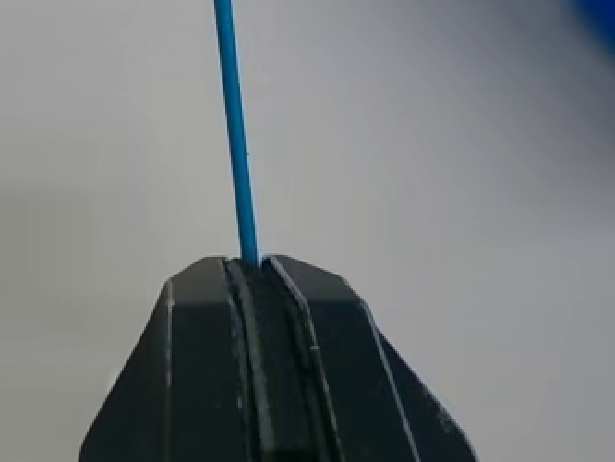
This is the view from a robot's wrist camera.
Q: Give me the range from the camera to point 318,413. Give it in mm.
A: 63 mm
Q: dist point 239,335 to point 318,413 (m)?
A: 0.01 m
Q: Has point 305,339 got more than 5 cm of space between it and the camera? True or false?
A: True
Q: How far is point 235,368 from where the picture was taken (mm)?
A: 63 mm
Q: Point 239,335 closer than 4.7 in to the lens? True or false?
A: True
